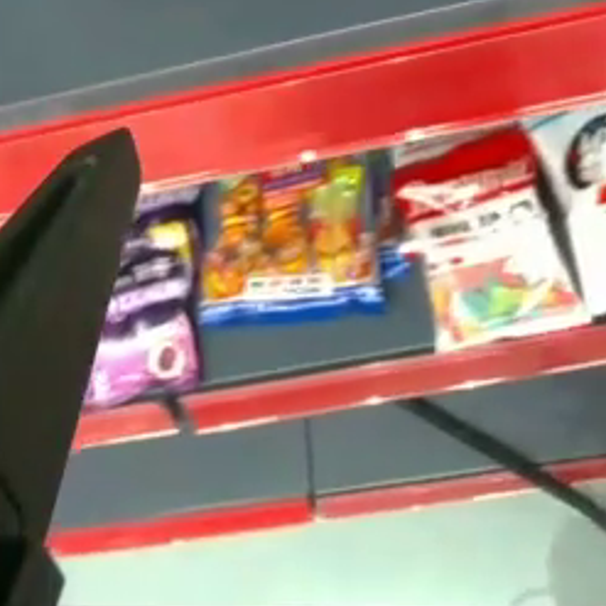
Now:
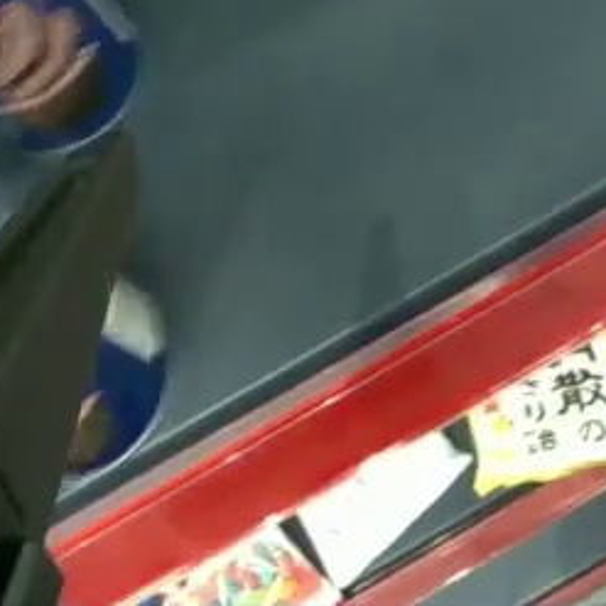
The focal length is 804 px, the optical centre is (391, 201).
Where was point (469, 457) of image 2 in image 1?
out of view
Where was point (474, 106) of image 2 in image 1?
out of view
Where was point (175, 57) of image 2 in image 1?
out of view
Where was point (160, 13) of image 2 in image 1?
out of view
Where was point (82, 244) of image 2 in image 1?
on the gripper
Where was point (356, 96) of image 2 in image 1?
out of view
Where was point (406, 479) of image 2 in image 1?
out of view
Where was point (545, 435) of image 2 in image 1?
out of view
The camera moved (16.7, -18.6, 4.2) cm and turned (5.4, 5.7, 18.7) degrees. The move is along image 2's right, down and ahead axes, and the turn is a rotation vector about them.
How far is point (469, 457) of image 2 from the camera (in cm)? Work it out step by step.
Match in image 1: out of view, so can't triangulate
Depth by eye ≈ 61.5 cm
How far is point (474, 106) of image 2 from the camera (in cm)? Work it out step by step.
Match in image 1: out of view, so can't triangulate
Depth by eye ≈ 27.9 cm
